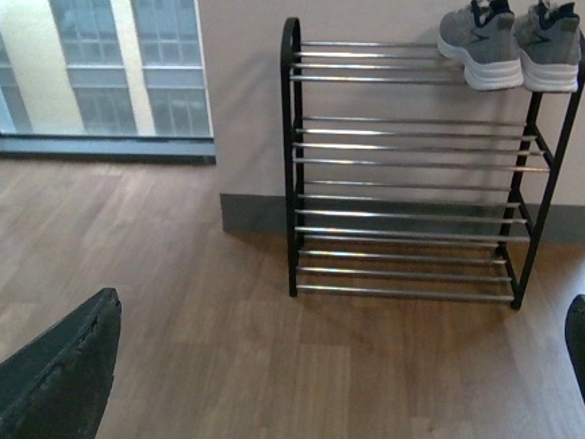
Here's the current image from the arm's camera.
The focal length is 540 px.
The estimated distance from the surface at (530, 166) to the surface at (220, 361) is 73.0 centimetres.
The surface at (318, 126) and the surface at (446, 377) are 52.5 centimetres apart.
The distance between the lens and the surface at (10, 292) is 118.9 centimetres.
